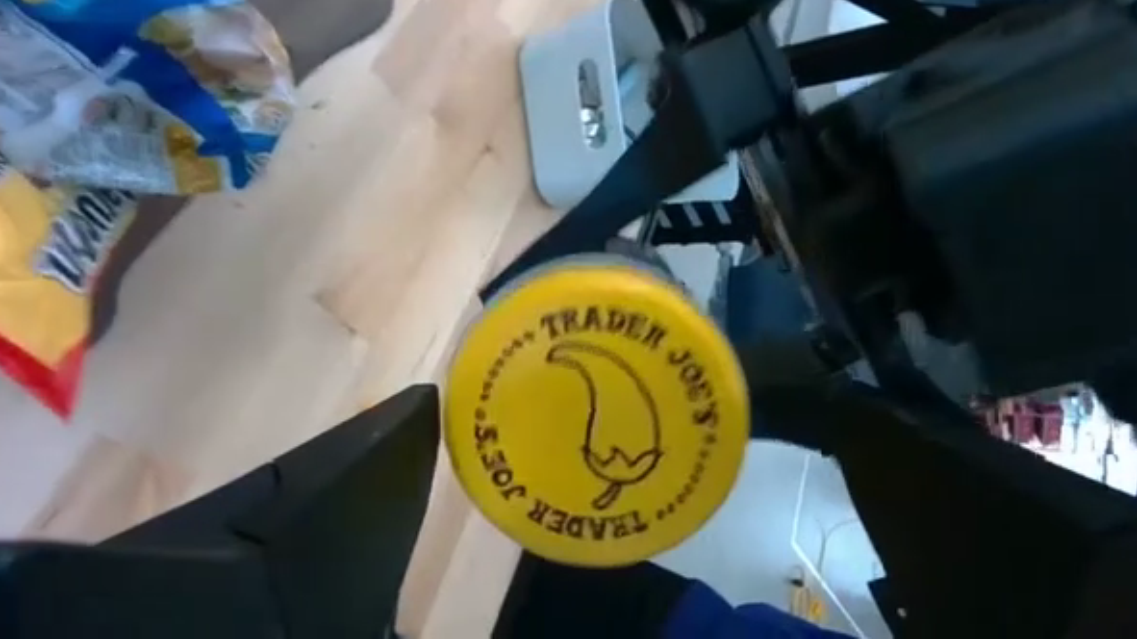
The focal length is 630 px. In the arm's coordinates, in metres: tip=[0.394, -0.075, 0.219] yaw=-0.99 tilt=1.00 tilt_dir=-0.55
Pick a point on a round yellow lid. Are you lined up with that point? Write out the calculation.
Round yellow lid: at (595, 435)
Where the gripper would land if it went straight down: (638, 407)
Offset right in the image ≈ -0.014 m
Offset up in the image ≈ -0.003 m
Image right, in the arm's axes = (cos(yaw), sin(yaw)) = (cos(-0.99), sin(-0.99)) = (0.549, -0.836)
Image up, in the arm's axes = (-sin(yaw), cos(yaw)) = (0.836, 0.549)
Move = offset right × image right + offset up × image up = -0.014 × (0.549, -0.836) + (-0.003) × (0.836, 0.549) = (-0.010, 0.010) m
Target = tip + move = (0.394, -0.075) + (-0.010, 0.010) = (0.384, -0.065) m
Length of the move = √((-0.010)² + 0.010²) = 0.014 m
Lined up (within 0.02 m)? 0.014 < 0.02, so yes
